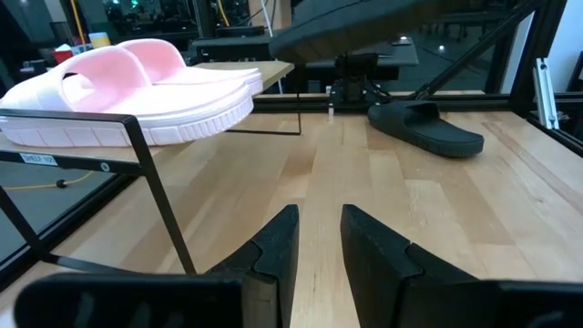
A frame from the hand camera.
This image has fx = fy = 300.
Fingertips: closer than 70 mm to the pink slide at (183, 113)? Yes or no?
no
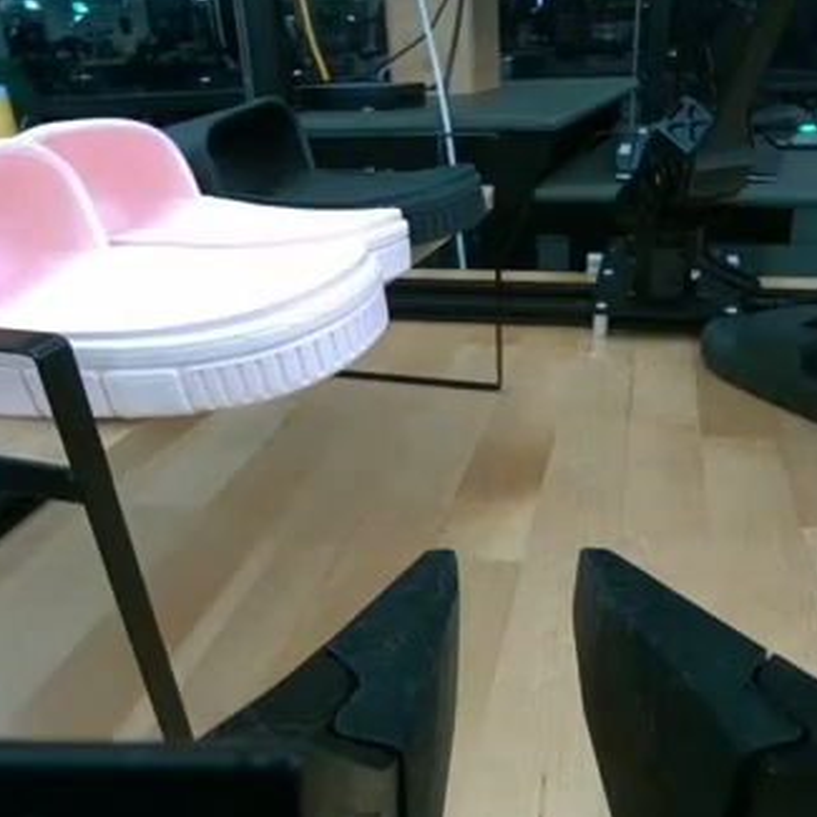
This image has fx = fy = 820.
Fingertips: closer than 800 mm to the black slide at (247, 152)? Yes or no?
yes
